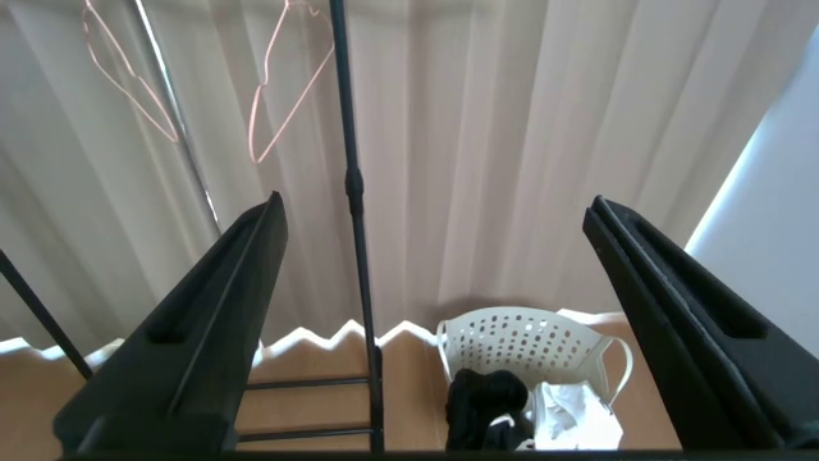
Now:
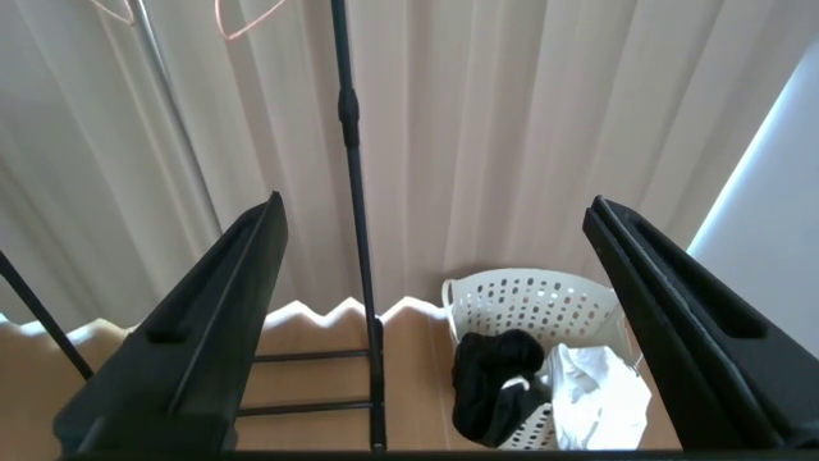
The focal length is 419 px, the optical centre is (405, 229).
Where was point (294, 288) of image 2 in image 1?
[298, 312]
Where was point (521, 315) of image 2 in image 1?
[510, 347]
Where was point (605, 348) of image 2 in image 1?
[584, 387]
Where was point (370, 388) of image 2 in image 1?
[370, 415]
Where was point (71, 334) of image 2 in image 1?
[88, 355]
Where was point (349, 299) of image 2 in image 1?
[351, 321]
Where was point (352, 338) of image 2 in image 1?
[353, 363]
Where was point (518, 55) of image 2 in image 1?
[508, 120]
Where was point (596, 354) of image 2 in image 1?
[576, 391]
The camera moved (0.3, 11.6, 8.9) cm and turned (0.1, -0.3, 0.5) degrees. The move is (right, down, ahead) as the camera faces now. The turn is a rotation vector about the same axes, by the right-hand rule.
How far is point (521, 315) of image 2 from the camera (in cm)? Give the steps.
In image 1: (510, 347)
Lens distortion: small
Without the rotation = (510, 347) rotated by (-0.1, 0.3, -0.5) degrees = (513, 347)
Parallax in y = 347 - 315 = 32 px
Pixels from centre = 347 - 229 = 118 px
Depth = (focal length * move down - pixels from centre * move ahead) / parallax = (419 * 11.6 - 118 * 8.9) / 32 = (4860.4 - 1050.2) / 32 = 3810.2 / 32 = 119.1 cm
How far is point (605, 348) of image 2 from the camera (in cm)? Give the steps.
In image 1: (584, 387)
Lens distortion: small
Without the rotation = (584, 387) rotated by (-0.1, 0.3, -0.5) degrees = (588, 387)
Parallax in y = 387 - 348 = 39 px
Pixels from centre = 387 - 229 = 158 px
Depth = (focal length * move down - pixels from centre * move ahead) / parallax = (419 * 11.6 - 158 * 8.9) / 39 = (4860.4 - 1406.2) / 39 = 3454.2 / 39 = 88.6 cm
